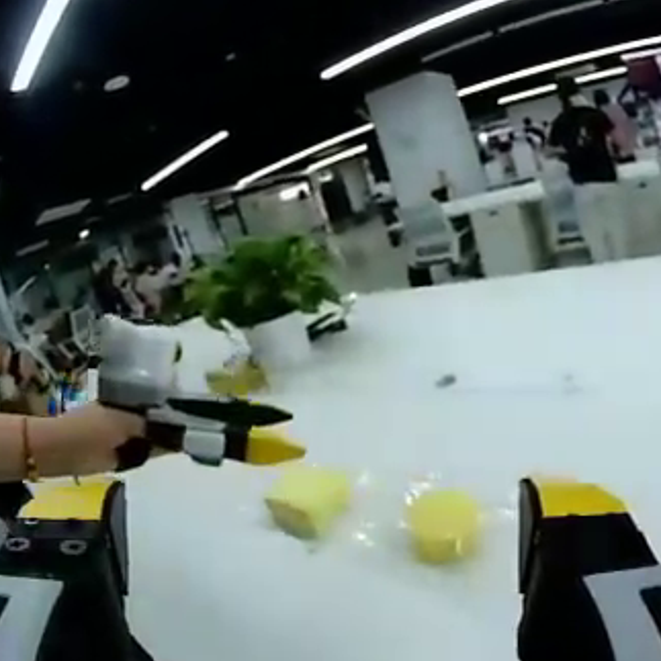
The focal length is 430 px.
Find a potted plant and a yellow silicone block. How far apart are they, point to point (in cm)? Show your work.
Potted plant: pixel (260, 291), depth ≈ 93.1 cm
Yellow silicone block: pixel (443, 516), depth ≈ 35.6 cm
Gap across the image ≈ 32.5 cm
Depth gap = 93.1 − 35.6 = 57.5 cm
Distance = √(gap across the image² + depth gap²) = √(32.5² + 57.5²) = 66.0 cm
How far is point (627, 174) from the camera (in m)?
2.323
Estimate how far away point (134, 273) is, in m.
5.317
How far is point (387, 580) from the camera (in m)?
0.339
